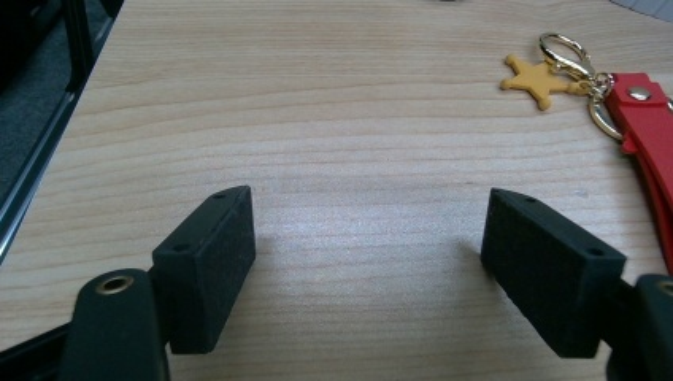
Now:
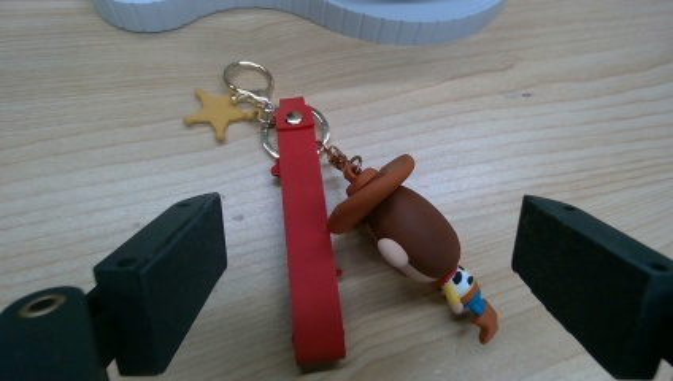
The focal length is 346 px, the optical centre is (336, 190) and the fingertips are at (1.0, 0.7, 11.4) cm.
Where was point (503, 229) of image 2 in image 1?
out of view
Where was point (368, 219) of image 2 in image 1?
out of view
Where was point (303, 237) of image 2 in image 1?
out of view
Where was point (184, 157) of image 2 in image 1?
[506, 121]
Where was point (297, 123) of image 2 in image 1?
[644, 99]
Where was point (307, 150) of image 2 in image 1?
[665, 129]
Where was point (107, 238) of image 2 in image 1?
[441, 189]
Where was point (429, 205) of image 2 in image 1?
out of view
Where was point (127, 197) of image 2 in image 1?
[454, 151]
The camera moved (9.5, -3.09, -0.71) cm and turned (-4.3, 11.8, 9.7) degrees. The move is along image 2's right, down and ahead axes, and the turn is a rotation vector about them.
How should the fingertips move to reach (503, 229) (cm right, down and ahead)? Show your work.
Same point in image 1: out of view, so can't triangulate
Estimated depth ~ 14.7 cm
Right of the camera = (x - centre x) * depth / focal length = (503 - 336) * 14.7 / 346 = 7.1 cm
Down from the camera = (y - centre y) * depth / focal length = (229 - 190) * 14.7 / 346 = 1.7 cm
From the fingertips = (right, down, depth) - fingertips = (7.1, 1.7, 14.7) - (1.0, 0.7, 11.4) = (6.1, 1.0, 3.3) cm
Is that point where the fingertips would close? no
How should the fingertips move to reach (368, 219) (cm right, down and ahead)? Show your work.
Same point in image 1: out of view, so can't triangulate
Estimated depth ~ 11.9 cm
Right of the camera = (x - centre x) * depth / focal length = (368 - 336) * 11.9 / 346 = 1.1 cm
Down from the camera = (y - centre y) * depth / focal length = (219 - 190) * 11.9 / 346 = 1.0 cm
From the fingertips = (right, down, depth) - fingertips = (1.1, 1.0, 11.9) - (1.0, 0.7, 11.4) = (0.1, 0.3, 0.5) cm
Is that point where the fingertips would close? yes
